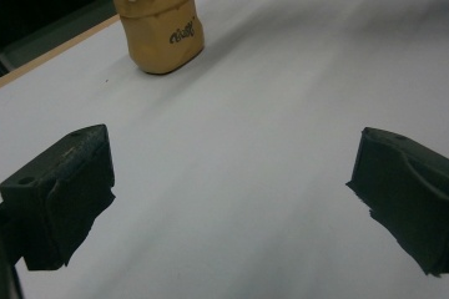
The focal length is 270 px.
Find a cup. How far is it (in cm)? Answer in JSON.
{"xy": [161, 34], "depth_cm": 25.6}
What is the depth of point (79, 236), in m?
0.078
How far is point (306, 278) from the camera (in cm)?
12.4
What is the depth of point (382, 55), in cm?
23.7
